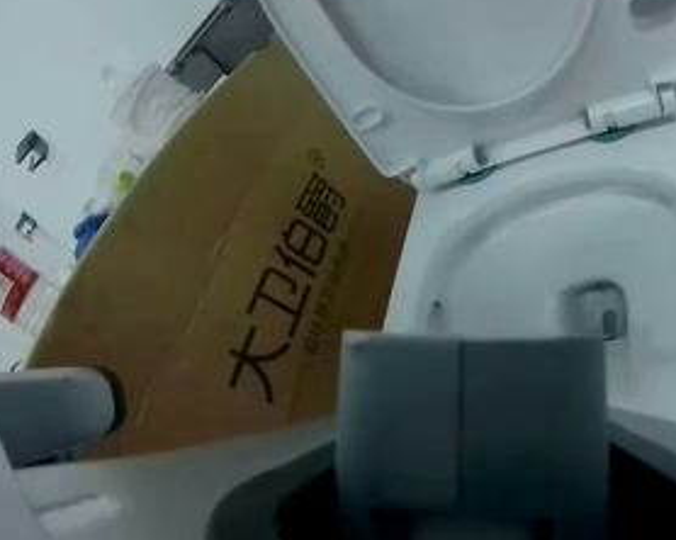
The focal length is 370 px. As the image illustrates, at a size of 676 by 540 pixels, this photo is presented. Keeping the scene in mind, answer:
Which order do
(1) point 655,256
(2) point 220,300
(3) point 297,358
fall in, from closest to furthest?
(1) point 655,256 → (2) point 220,300 → (3) point 297,358

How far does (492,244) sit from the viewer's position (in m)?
0.413

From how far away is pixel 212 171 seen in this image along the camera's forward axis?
0.485 m

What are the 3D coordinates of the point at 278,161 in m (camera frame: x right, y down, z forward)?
(-0.093, -0.156, 0.557)

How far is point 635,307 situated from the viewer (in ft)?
1.078

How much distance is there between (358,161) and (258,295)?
1.019 feet

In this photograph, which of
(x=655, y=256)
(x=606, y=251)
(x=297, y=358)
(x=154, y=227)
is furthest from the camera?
(x=297, y=358)

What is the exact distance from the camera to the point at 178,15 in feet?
2.285

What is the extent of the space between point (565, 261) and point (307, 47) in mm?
383

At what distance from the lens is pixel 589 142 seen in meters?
0.291

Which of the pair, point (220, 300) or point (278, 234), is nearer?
point (220, 300)

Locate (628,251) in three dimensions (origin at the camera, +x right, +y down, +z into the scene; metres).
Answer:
(0.316, -0.014, 0.319)

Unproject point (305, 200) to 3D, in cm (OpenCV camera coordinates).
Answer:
(-5.2, -10.4, 57.7)

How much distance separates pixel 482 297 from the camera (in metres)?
0.426

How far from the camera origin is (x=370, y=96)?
1.170ft

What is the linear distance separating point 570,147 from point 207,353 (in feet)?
1.524

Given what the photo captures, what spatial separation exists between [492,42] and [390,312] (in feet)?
0.934

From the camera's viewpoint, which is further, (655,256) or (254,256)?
(254,256)

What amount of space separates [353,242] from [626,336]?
1.440 feet

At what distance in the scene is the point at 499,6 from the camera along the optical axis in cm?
24.0

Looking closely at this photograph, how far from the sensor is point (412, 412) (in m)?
0.075

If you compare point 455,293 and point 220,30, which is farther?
point 220,30

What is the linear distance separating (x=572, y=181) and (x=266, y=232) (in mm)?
397
